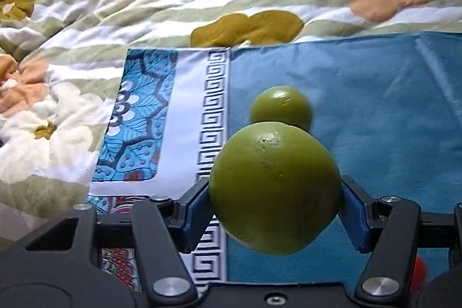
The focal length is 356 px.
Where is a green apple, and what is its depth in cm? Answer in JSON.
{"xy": [274, 187], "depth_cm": 11.6}
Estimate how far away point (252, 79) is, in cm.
39.4
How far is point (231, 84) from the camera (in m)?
0.389
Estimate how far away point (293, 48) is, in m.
0.430
